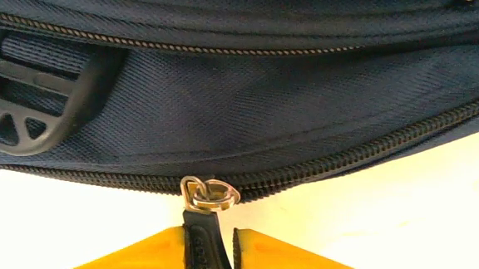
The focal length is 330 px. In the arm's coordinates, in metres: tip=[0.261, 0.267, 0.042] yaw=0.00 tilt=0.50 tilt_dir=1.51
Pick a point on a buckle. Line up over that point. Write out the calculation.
Buckle: pixel (28, 106)
Where the gripper would land: (216, 246)
Gap right in the image: about -0.047 m
Gap up in the image: about 0.038 m
Image right, in the arm's axes = (cos(yaw), sin(yaw)) = (cos(0.00), sin(0.00)) = (1.000, 0.000)
Image up, in the arm's axes = (-sin(yaw), cos(yaw)) = (0.000, 1.000)
Move = gap right * image right + gap up * image up = -0.047 * (1.000, 0.000) + 0.038 * (0.000, 1.000) = (-0.047, 0.038) m
Target = tip + move = (0.261, 0.267) + (-0.047, 0.038) = (0.214, 0.305) m
Distance to move = sqrt((-0.047)^2 + 0.038^2) = 0.060 m
Lined up to begin with (within 0.02 m)? 0.060 >= 0.02, so no
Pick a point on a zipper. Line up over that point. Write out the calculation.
Zipper: pixel (254, 185)
Where the gripper would land: (216, 246)
Gap right in the image: about 0.010 m
Gap up in the image: about 0.018 m
Image right, in the arm's axes = (cos(yaw), sin(yaw)) = (cos(0.00), sin(0.00)) = (1.000, 0.000)
Image up, in the arm's axes = (-sin(yaw), cos(yaw)) = (0.000, 1.000)
Move = gap right * image right + gap up * image up = 0.010 * (1.000, 0.000) + 0.018 * (0.000, 1.000) = (0.010, 0.018) m
Target = tip + move = (0.261, 0.267) + (0.010, 0.018) = (0.271, 0.285) m
Distance to move = sqrt(0.010^2 + 0.018^2) = 0.021 m
Lined up to begin with (within 0.02 m)? 0.021 >= 0.02, so no
